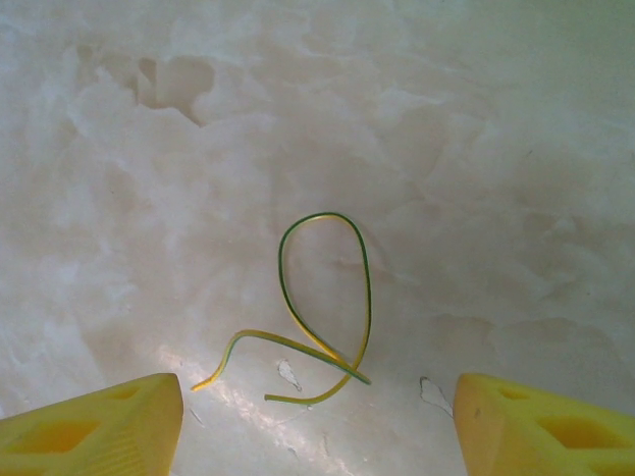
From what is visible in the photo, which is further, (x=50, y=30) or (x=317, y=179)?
(x=50, y=30)

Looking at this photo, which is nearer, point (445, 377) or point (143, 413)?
point (143, 413)

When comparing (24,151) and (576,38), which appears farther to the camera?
(24,151)

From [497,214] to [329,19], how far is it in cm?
9.8

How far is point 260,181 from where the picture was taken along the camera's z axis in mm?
157

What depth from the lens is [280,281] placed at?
0.15m

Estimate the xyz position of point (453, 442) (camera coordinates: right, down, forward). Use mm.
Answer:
(45, 68, 131)

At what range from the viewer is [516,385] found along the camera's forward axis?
0.271 feet

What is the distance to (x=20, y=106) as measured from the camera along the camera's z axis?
192 mm

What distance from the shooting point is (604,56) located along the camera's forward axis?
5.16 inches

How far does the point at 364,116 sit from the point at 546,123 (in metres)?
0.06

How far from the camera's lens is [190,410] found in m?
0.15

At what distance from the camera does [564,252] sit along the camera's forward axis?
0.13 metres

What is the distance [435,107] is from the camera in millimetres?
143

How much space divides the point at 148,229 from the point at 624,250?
0.17 metres

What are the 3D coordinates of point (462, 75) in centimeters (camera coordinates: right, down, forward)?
(5.1, -5.7, 14.2)

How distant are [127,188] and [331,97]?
0.311 feet
